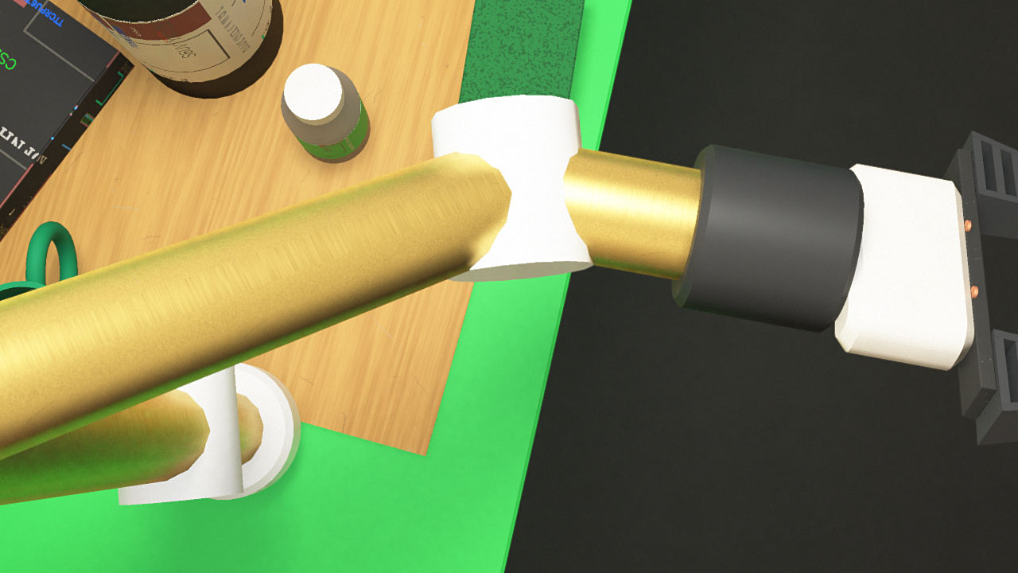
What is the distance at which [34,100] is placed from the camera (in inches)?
30.34

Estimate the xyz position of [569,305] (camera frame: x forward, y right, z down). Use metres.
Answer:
(1.573, 0.069, 0.022)

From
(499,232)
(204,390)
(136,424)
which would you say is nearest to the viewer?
(499,232)

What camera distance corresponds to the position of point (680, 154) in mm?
1591

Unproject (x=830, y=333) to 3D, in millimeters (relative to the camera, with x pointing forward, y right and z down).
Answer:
(1570, 370, 54)

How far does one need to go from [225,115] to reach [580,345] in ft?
2.699

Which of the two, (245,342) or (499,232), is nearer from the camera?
(245,342)

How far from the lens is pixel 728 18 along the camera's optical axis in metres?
1.607

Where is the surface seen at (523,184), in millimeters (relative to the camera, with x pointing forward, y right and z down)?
(505, 5, -38)

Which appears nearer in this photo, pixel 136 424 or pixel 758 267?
pixel 758 267

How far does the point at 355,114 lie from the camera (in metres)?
0.739

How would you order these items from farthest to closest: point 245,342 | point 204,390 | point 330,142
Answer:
point 330,142 > point 204,390 > point 245,342

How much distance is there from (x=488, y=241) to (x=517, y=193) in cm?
2.1

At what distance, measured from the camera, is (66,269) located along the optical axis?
76.6 cm

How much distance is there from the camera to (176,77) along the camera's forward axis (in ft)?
2.480

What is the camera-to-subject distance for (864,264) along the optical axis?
513mm

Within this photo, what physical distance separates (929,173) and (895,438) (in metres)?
0.311

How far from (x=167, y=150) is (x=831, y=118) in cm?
98.9

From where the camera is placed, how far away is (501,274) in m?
0.533

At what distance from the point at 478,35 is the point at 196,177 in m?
0.185

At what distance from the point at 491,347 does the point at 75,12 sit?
31.7 centimetres

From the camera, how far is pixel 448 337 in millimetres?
790
